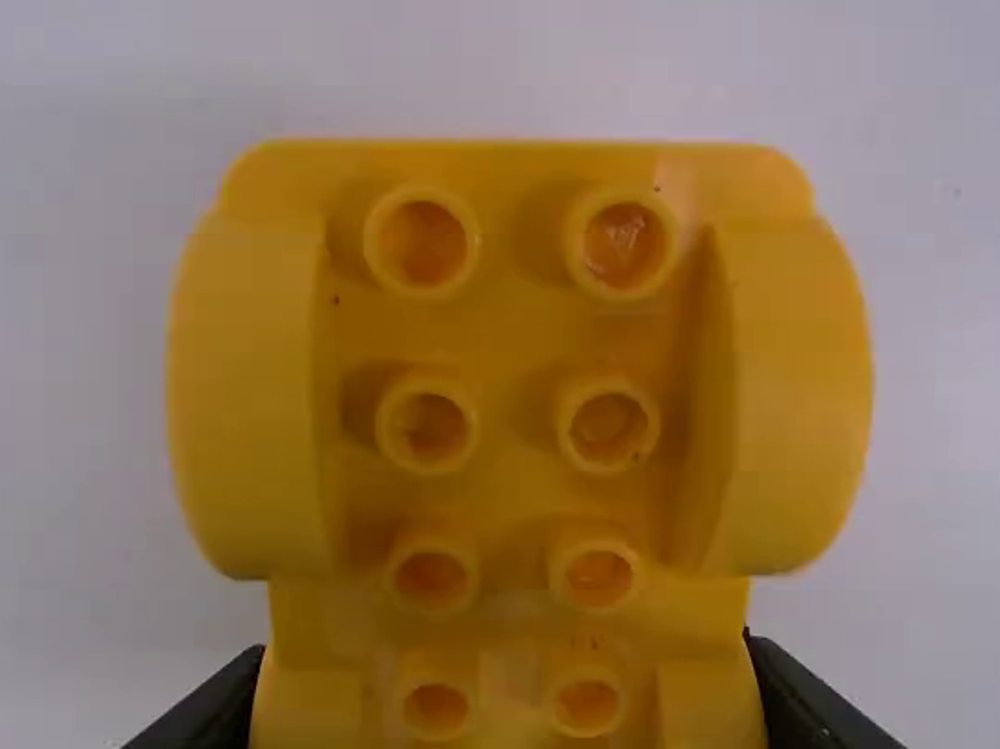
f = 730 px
Lining the jaws up with the yellow two-stud block seen at (512, 397) requires a translation of 0.000 m to the right and 0.044 m up.
